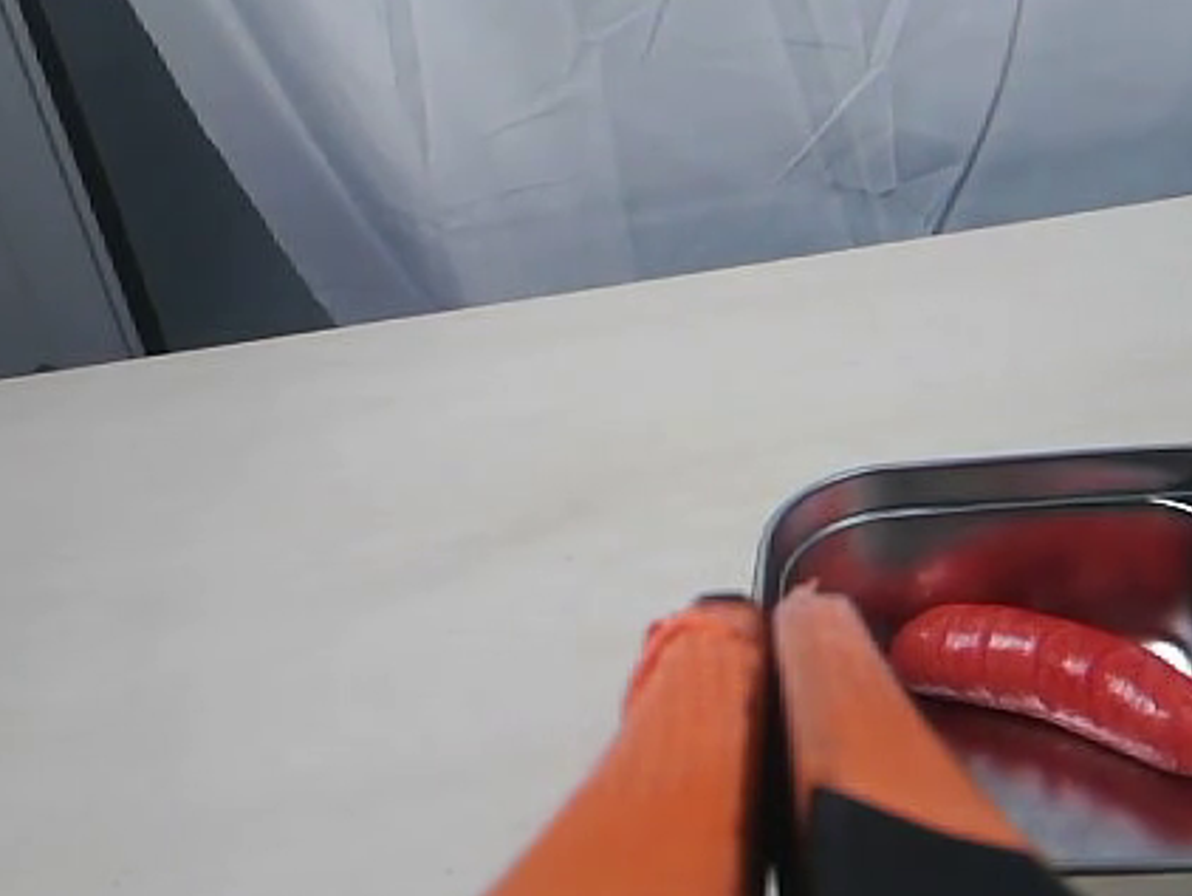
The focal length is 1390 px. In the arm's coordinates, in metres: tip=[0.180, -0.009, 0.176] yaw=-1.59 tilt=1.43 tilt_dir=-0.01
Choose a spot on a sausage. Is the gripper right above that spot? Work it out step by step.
Sausage: at (1080, 676)
Where the gripper would land: below the image
Gap right in the image ≈ 0.075 m
Gap up in the image ≈ 0.199 m
Image right, in the arm's axes = (cos(yaw), sin(yaw)) = (cos(-1.59), sin(-1.59)) = (-0.019, -1.000)
Image up, in the arm's axes = (-sin(yaw), cos(yaw)) = (1.000, -0.019)
Move = gap right × image right + gap up × image up = 0.075 × (-0.019, -1.000) + 0.199 × (1.000, -0.019) = (0.198, -0.079) m
Goal = tip + move = (0.180, -0.009) + (0.198, -0.079) = (0.378, -0.088) m
Distance to move = √(0.198² + (-0.079)²) = 0.213 m
Lined up (within 0.02 m)? 0.213 ≥ 0.02, so no
